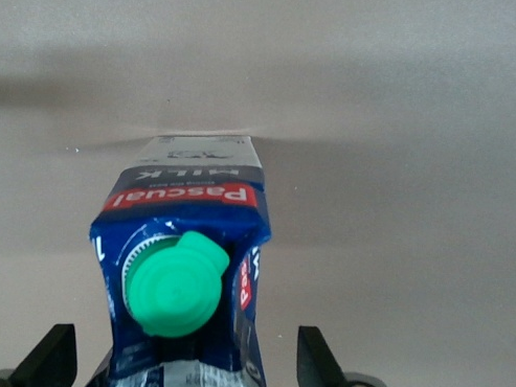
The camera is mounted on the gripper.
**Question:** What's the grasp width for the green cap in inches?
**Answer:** 1.4 inches

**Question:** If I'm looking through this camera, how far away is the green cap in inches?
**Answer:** 5.0 inches

